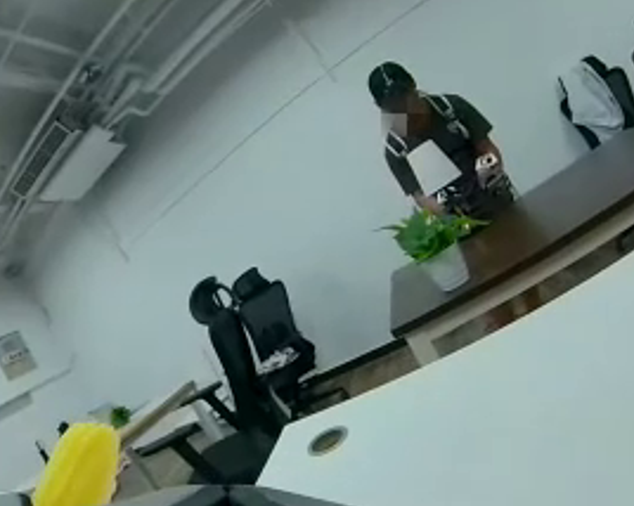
The range from the camera to the spot at (24, 213) is 301 centimeters.
Seen from the camera, the spot at (39, 166) lies at a depth of 254 centimeters.
Measured from the camera, the spot at (289, 422) is 136 centimeters away.
The camera is separated from the spot at (43, 263) by 388 centimeters.
Of the spot at (114, 83) and the spot at (195, 195), the more distant from the viewpoint is the spot at (195, 195).
Straight-line distance, the spot at (39, 166) to the spot at (289, 422): 300 centimeters.
The camera is separated from the spot at (53, 95) by 264 centimeters.
